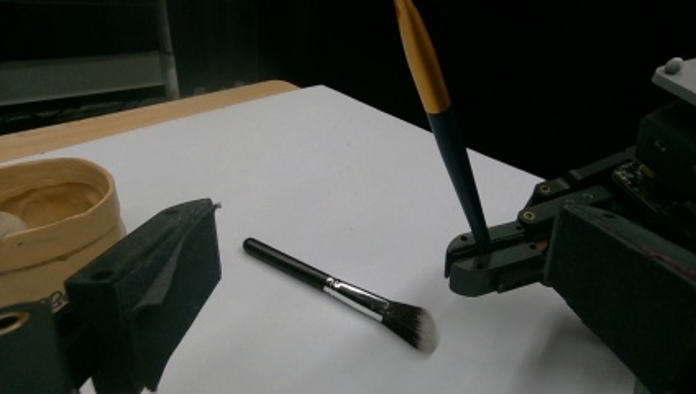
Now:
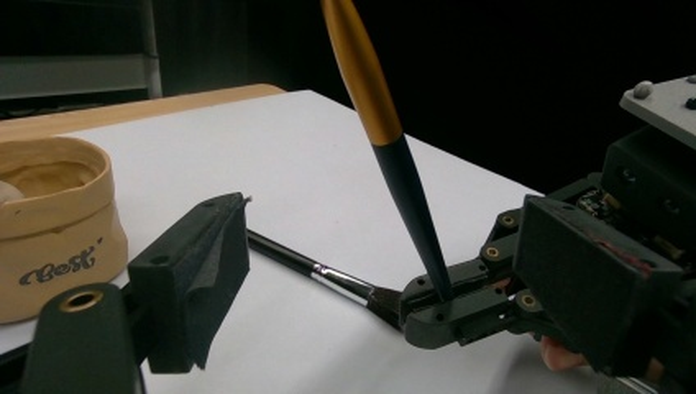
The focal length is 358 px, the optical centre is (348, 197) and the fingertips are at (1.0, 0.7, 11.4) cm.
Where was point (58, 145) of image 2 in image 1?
[63, 166]
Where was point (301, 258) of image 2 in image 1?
[312, 271]
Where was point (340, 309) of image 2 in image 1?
[354, 325]
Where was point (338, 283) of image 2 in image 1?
[352, 298]
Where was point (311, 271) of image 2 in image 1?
[323, 285]
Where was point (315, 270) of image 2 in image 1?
[328, 283]
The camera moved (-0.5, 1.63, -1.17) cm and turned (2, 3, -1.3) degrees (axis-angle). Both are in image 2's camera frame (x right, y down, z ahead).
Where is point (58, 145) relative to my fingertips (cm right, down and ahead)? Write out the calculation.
Match in image 1: (63, 166)
Lens distortion: small
Without the rotation = (63, 166) rotated by (-2, -3, 1.3) degrees = (33, 171)
Parallax in y = 171 - 145 = 26 px
Pixels from centre = 171 - 197 = -26 px
Depth = (focal length * move down - pixels from centre * move ahead) / parallax = (358 * 1.63 - (-26) * (-1.17)) / 26 = (583.54 - 30.42) / 26 = 553.12 / 26 = 21.3 cm
Right of the camera ~ -17.5 cm
Down from the camera ~ -3.2 cm
Offset = (right, down, depth) - fingertips = (-17.5, -3.2, 21.3) - (1.0, 0.7, 11.4) = (-18.5, -3.9, 9.9) cm
Between the fingers? no
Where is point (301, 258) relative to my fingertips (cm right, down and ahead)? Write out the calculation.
Match in image 1: (312, 271)
Lens distortion: small
Without the rotation = (312, 271) rotated by (-2, -3, 1.3) degrees = (291, 284)
Parallax in y = 284 - 258 = 26 px
Pixels from centre = 284 - 197 = 87 px
Depth = (focal length * move down - pixels from centre * move ahead) / parallax = (358 * 1.63 - 87 * (-1.17)) / 26 = (583.54 - (-101.79)) / 26 = 685.33 / 26 = 26.4 cm
Right of the camera = (x - centre x) * depth / focal length = (301 - 348) * 26.4 / 358 = -3.5 cm
Down from the camera = (y - centre y) * depth / focal length = (258 - 197) * 26.4 / 358 = 4.5 cm
Offset = (right, down, depth) - fingertips = (-3.5, 4.5, 26.4) - (1.0, 0.7, 11.4) = (-4.5, 3.8, 15.0) cm
Between the fingers? no
